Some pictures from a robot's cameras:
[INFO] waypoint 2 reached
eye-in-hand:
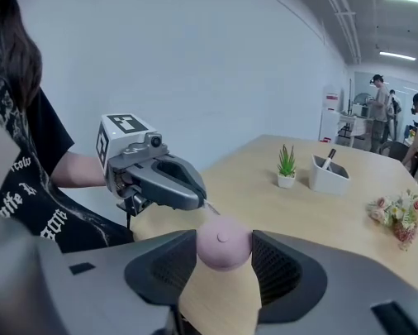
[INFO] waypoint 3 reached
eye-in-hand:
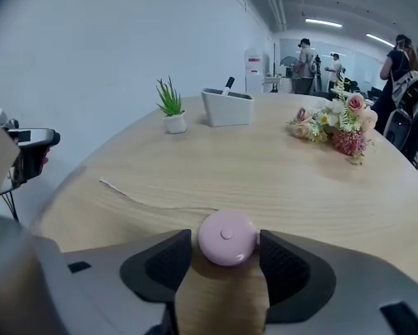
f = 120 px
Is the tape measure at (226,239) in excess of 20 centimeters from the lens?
no
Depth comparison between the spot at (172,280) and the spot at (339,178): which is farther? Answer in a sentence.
It would be the spot at (339,178).
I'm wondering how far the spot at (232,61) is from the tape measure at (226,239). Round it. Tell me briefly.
Just about 211 centimeters.
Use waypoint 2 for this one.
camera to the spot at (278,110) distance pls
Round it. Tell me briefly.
Maybe 102 centimeters.
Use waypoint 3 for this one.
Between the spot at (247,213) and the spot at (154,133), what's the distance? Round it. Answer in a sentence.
I get 34 centimeters.
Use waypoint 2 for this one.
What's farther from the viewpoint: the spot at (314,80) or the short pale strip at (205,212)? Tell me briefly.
Probably the spot at (314,80).
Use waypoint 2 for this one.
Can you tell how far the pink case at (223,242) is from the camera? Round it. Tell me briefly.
Close to 10 centimeters.
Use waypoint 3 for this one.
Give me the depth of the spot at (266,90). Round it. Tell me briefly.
Estimated at 306 centimeters.
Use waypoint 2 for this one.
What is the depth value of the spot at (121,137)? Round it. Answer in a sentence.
It's about 15 centimeters away.
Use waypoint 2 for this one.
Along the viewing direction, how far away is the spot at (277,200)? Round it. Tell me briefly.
Somewhere near 32 centimeters.
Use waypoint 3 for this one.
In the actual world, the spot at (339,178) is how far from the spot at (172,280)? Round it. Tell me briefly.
About 23 centimeters apart.
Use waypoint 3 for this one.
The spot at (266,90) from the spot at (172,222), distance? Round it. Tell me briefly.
About 410 centimeters, straight-line.
